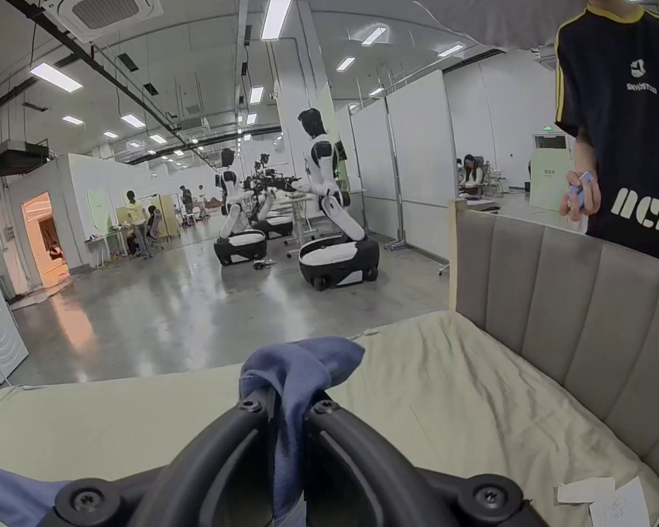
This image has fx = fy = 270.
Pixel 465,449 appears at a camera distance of 1.3 feet.
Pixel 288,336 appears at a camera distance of 5.7 feet.
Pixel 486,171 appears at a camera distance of 14.5 feet.
